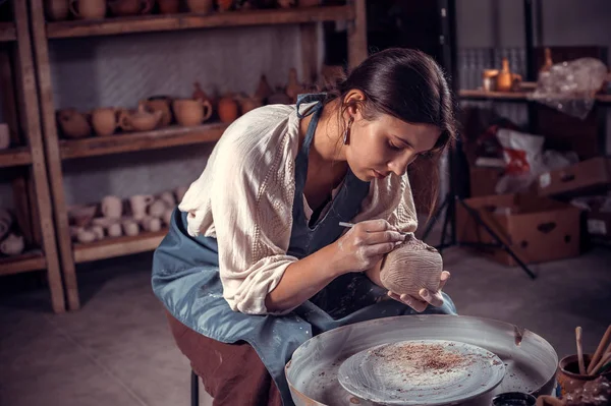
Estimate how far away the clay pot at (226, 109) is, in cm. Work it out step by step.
Endpoints: (227, 95), (227, 124)
Physical size ≈ 14.8 cm
Apparent size = 124 - 95 = 29 px
Focal length ≈ 820 px
Distance from the camera = focal length × physical size / apparent size = 820 × 14.8 / 29 = 418.5 cm
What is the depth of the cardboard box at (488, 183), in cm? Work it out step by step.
Endpoints: (469, 175), (502, 175)
Physical size ≈ 18.8 cm
Apparent size = 502 - 469 = 33 px
Distance from the camera = focal length × physical size / apparent size = 820 × 18.8 / 33 = 467.2 cm
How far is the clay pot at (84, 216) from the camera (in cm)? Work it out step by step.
Endpoints: (67, 214), (96, 214)
Physical size ≈ 14.1 cm
Apparent size = 96 - 67 = 29 px
Distance from the camera = focal length × physical size / apparent size = 820 × 14.1 / 29 = 398.7 cm
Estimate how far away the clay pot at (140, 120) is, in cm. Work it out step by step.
Endpoints: (119, 116), (162, 116)
Physical size ≈ 20.8 cm
Apparent size = 162 - 119 = 43 px
Distance from the camera = focal length × physical size / apparent size = 820 × 20.8 / 43 = 396.7 cm
